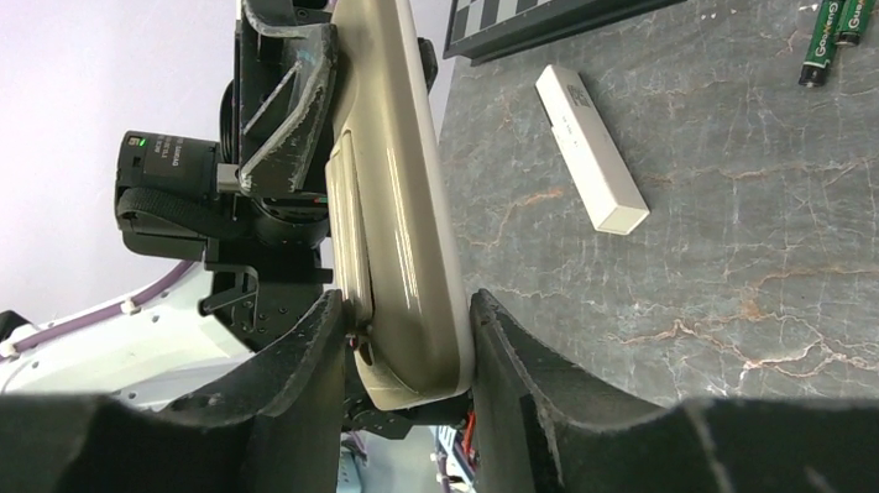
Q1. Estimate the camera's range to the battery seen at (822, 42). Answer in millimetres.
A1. 244 mm

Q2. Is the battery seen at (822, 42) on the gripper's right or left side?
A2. right

